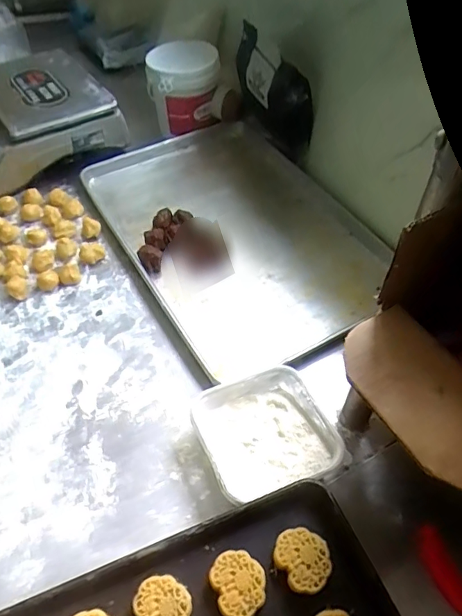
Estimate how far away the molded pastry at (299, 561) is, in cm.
49.7
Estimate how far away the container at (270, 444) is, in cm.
62.0
